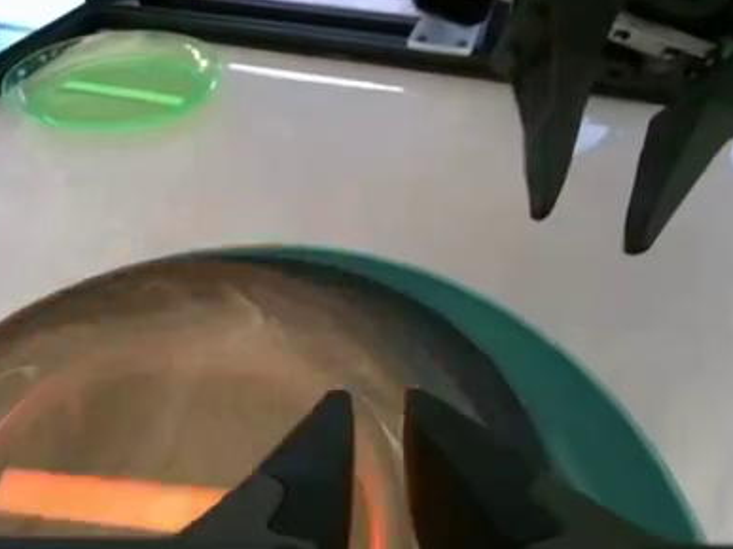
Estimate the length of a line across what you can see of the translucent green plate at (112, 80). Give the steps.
Physical span ≈ 15.7 cm
Edges: (2, 86), (218, 76)
Span in pixels = √((218 − 2)² + (86 − 76)²) = 216 px
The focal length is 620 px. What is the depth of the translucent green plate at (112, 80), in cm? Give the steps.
Depth = focal length × physical span ÷ span in pixels = 620 × 15.7 ÷ 216 = 45.1 cm
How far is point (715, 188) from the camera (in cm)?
37.4
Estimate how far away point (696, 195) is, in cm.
36.8
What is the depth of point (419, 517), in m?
0.09
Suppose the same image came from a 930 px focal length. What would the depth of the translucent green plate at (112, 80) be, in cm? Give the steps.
Depth = focal length × physical span ÷ span in pixels = 930 × 15.7 ÷ 216 = 67.6 cm
